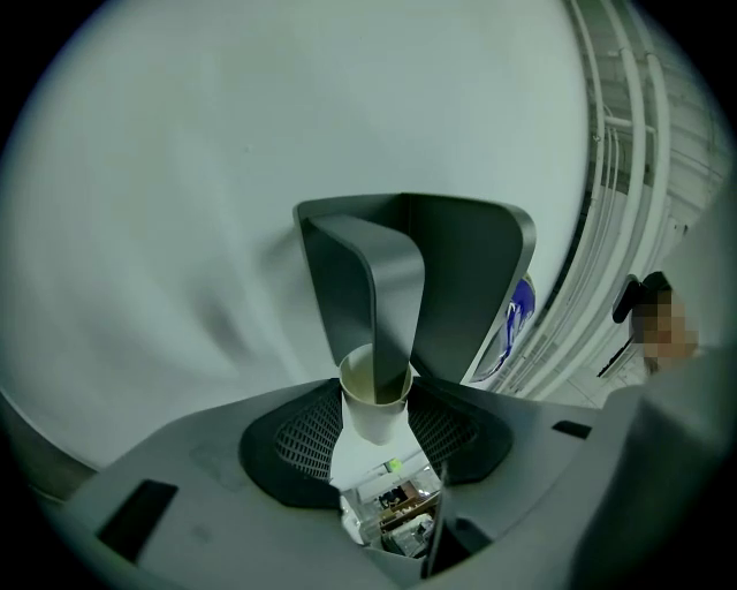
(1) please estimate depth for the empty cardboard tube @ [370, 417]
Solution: roughly 8.6 centimeters
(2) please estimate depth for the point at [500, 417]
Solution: roughly 4.3 centimeters
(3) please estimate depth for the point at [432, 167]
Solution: roughly 12.1 centimeters
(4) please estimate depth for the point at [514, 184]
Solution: roughly 17.3 centimeters
